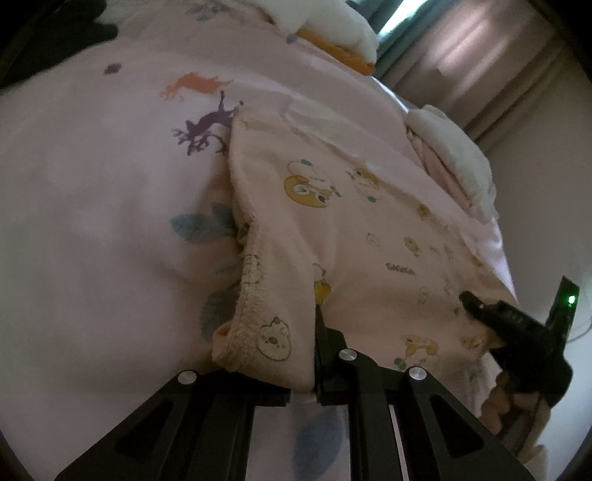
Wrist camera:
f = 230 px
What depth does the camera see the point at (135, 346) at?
6.8 cm
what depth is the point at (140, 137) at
11.7 cm
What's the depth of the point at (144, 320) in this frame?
7.5 cm
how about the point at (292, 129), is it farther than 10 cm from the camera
Yes
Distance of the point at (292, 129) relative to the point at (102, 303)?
21.5 cm
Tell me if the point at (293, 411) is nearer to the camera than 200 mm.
Yes
